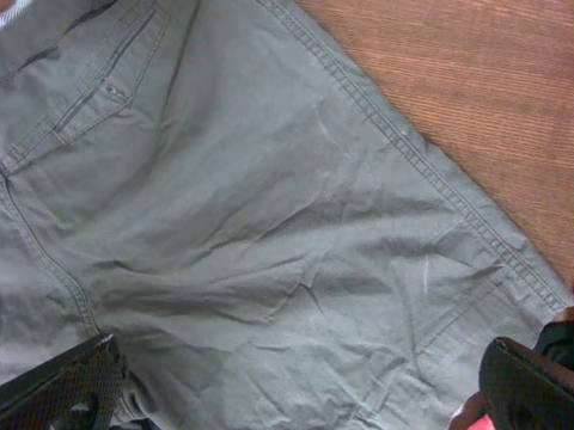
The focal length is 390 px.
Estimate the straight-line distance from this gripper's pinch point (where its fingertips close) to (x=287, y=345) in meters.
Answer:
0.24

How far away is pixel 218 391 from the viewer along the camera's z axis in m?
0.33

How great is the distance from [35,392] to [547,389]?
0.09m

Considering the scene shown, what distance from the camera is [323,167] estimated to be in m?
0.32

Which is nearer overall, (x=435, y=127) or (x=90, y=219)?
(x=435, y=127)

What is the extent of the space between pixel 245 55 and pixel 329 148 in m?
0.10

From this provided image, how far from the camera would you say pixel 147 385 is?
33.2cm

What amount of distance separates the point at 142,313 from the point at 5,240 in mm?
138

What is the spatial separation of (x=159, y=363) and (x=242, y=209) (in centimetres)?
14.8

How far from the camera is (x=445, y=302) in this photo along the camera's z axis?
0.31 meters

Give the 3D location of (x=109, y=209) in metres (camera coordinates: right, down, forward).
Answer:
(-0.150, -0.005, 0.334)

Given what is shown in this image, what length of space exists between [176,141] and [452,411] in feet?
1.04

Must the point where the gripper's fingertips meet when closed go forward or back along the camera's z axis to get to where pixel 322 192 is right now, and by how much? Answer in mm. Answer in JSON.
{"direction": "forward", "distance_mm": 221}

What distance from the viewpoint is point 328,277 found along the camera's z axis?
0.32 metres

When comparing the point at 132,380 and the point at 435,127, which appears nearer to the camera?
the point at 435,127

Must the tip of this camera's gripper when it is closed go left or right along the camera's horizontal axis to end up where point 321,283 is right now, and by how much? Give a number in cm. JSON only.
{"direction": "right", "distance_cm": 2.5}

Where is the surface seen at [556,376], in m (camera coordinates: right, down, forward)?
(0.050, 0.030, 0.069)

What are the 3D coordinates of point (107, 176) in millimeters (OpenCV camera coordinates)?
(-152, -33, 334)

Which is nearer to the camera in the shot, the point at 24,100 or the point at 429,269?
the point at 429,269

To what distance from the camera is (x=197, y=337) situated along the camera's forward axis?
0.33 meters

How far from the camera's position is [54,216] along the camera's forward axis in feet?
1.11

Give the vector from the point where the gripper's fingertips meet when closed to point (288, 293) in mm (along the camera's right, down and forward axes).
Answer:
(-2, 30, 225)

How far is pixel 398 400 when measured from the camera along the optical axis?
0.31 m

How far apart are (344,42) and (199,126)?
5.41 inches

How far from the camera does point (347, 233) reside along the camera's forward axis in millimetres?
314
